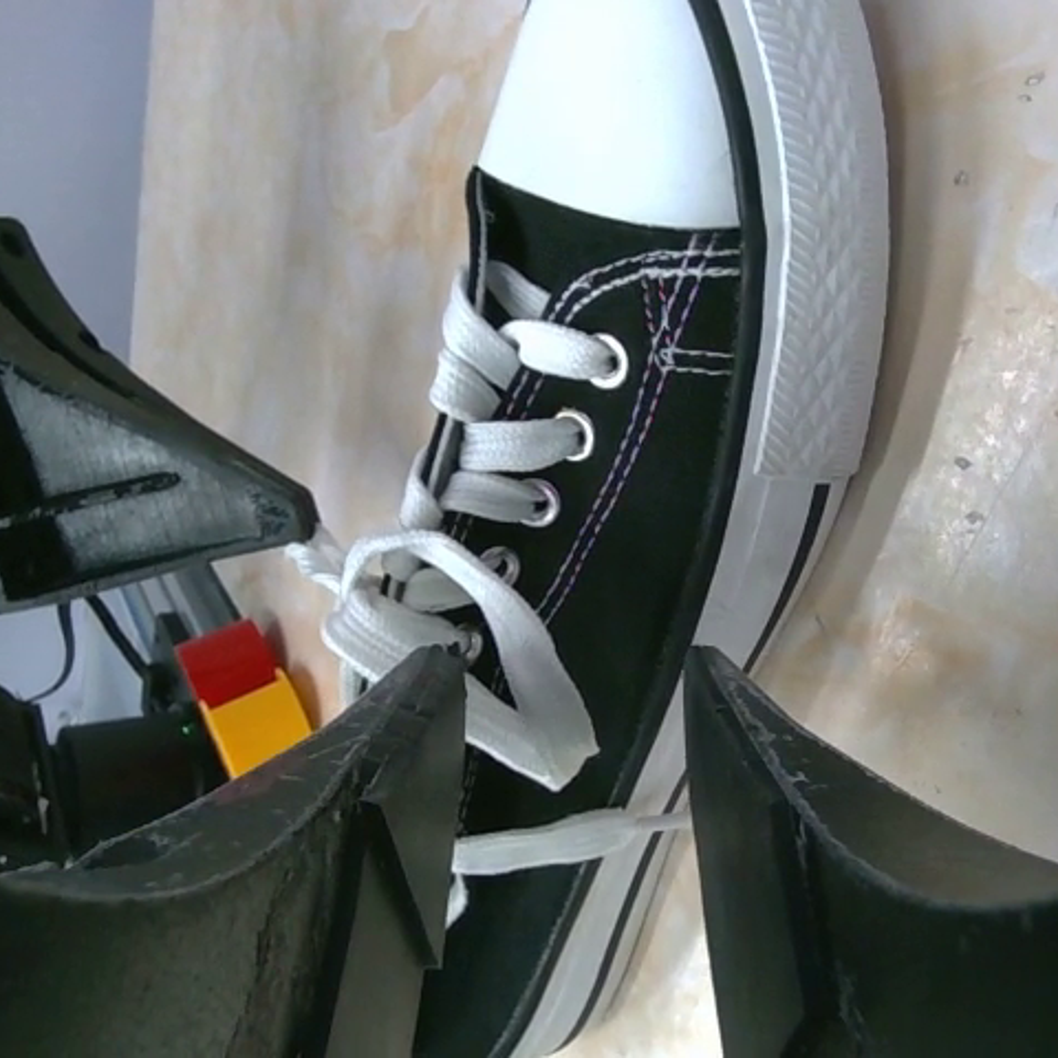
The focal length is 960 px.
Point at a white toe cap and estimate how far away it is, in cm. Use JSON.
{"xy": [609, 137], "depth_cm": 15.5}
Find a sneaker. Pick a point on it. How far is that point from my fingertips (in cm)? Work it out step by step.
Where the fingertips would meet: pixel (567, 667), depth: about 14.9 cm
Sneaker: pixel (635, 468), depth: about 16.6 cm
Ahead = object depth - fingertip depth = 16.6 - 14.9 = 1.7 cm
Right of the fingertips: about 1.1 cm
Down from the fingertips: about -3.2 cm
Total distance = sqrt(ahead^2 + right^2 + down^2) = sqrt(1.7^2 + 1.1^2 + (-3.2)^2) = 3.8 cm
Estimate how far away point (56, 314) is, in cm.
25.8
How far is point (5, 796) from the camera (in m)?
0.37
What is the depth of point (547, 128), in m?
0.16
